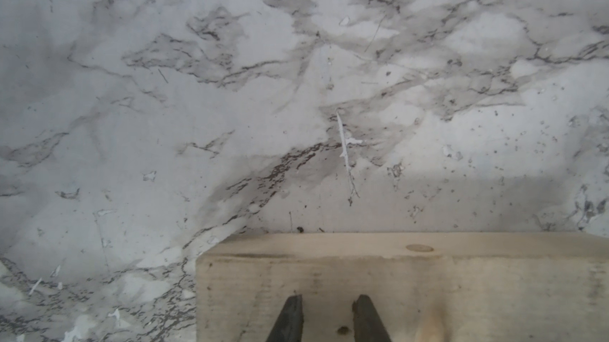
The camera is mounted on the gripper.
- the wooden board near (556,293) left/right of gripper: right
